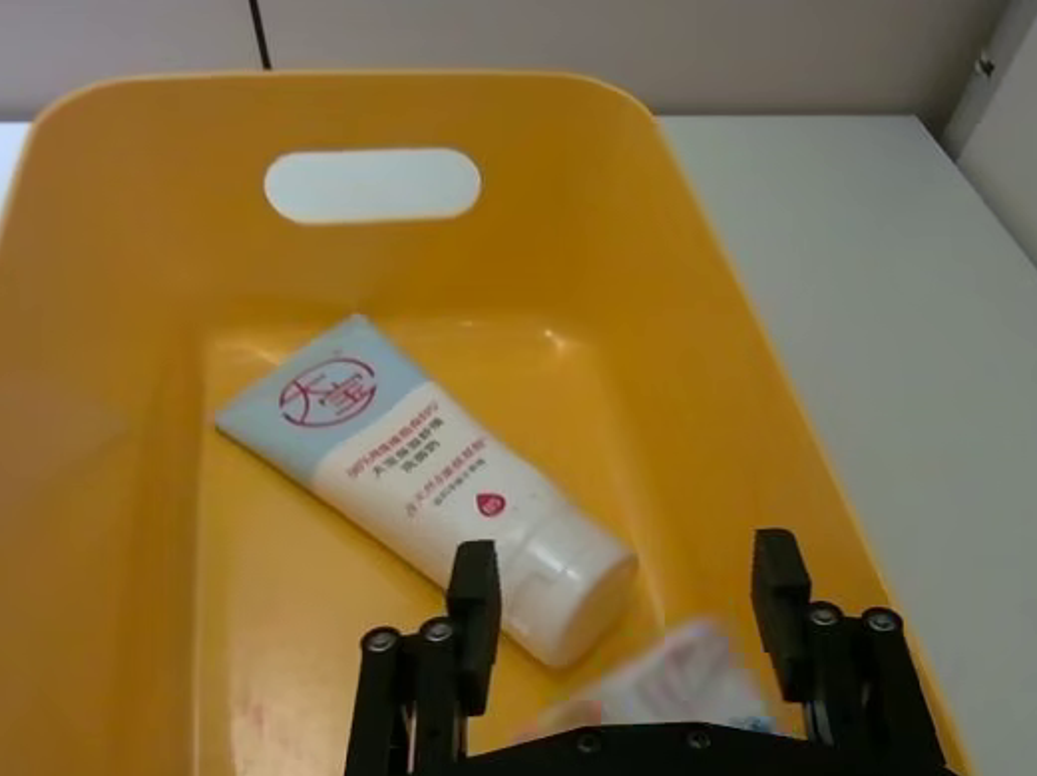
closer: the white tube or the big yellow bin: big yellow bin
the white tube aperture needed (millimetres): 54
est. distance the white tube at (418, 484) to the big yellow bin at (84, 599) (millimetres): 102
